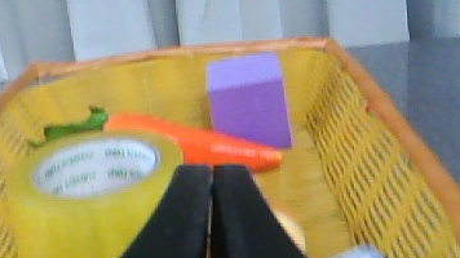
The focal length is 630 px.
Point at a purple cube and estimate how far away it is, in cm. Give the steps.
Location: (244, 84)
Opposite edges: (211, 109), (285, 98)
Size in the image = sqrt((285 - 211)^2 + (109 - 98)^2) = 75 px
True size ≈ 5.7 cm
Depth = focal length * true size / size in the image = 630 * 5.7 / 75 = 47.9 cm
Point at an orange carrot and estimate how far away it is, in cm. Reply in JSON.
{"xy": [207, 147], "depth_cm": 47.2}
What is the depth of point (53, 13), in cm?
76.9
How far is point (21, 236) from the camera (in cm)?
36.9
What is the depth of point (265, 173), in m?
0.467
